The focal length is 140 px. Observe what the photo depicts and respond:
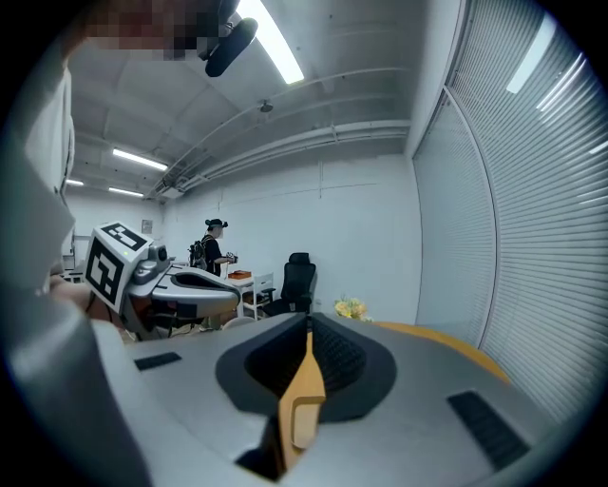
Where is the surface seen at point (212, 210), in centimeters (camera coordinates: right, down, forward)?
(-234.4, -73.6, 308.7)

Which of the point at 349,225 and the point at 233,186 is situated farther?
the point at 233,186

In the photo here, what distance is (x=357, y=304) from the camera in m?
0.484

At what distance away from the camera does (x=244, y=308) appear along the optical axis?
2201mm

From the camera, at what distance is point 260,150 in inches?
79.18

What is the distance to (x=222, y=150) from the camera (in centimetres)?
270.8

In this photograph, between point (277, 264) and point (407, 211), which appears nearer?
point (407, 211)

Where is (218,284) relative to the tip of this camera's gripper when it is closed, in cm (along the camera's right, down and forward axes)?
(-11.6, 0.7, 6.6)

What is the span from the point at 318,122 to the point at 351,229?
1.964m

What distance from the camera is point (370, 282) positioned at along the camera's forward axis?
1.871m

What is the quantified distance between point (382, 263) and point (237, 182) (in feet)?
10.581

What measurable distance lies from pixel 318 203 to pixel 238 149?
7.263ft

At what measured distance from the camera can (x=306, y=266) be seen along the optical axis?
2.104m

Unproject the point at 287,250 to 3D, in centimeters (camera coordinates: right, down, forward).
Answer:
(-34.6, 16.5, 236.7)

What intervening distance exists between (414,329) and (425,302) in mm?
911

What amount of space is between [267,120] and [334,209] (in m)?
1.910

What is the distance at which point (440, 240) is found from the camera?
106.6cm

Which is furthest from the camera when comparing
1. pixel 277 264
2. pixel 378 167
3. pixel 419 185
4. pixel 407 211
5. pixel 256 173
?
pixel 256 173

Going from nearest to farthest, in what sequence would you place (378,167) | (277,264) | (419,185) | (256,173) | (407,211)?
(419,185) < (407,211) < (378,167) < (277,264) < (256,173)

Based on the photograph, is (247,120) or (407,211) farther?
(247,120)

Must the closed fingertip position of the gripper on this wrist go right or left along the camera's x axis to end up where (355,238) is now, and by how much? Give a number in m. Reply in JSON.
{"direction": "right", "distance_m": 0.692}

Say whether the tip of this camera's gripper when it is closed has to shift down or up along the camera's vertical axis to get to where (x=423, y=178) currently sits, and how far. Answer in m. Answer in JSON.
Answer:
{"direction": "up", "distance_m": 0.782}

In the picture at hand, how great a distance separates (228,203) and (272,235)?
144.1cm

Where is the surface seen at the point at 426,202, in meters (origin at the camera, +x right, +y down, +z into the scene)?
(1.339, -0.439, 1.327)

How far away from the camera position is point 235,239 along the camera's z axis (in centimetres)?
276.0

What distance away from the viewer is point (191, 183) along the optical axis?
2.884 m

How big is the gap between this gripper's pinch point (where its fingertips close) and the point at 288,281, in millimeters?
2104
